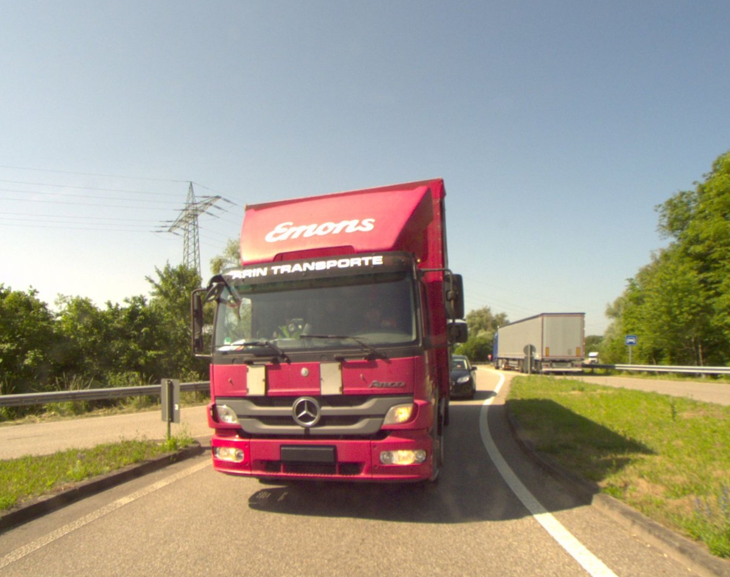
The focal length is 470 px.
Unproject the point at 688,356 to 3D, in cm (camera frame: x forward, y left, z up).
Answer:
(3624, -2314, -519)

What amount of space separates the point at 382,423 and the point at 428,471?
594mm

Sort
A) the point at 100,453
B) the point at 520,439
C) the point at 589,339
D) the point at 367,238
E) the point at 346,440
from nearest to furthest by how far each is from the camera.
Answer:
the point at 346,440
the point at 367,238
the point at 100,453
the point at 520,439
the point at 589,339

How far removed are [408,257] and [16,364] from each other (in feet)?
65.0

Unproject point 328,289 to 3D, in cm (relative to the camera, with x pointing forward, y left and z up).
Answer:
(442, 37, -2)

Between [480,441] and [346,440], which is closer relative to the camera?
[346,440]

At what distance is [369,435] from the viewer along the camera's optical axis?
3909mm

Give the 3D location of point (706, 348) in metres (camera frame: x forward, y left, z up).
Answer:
(39.69, -26.56, -5.07)

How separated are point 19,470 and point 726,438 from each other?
10.9 meters

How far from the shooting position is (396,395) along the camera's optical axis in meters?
4.01

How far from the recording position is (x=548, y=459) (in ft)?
21.1

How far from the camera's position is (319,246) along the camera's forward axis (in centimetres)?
488

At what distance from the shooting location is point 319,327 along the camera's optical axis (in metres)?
5.63

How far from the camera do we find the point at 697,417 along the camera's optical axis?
397 inches

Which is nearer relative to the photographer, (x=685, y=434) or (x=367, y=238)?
(x=367, y=238)

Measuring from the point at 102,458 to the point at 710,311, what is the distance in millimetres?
46847

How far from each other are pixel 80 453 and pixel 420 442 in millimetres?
7282

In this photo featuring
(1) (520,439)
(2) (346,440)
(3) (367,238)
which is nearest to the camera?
(2) (346,440)

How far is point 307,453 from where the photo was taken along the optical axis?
4025 mm

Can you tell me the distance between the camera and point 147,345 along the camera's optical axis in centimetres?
2355

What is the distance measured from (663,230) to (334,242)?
58.9 metres

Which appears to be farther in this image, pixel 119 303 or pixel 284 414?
pixel 119 303

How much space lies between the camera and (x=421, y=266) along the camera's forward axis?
536 cm
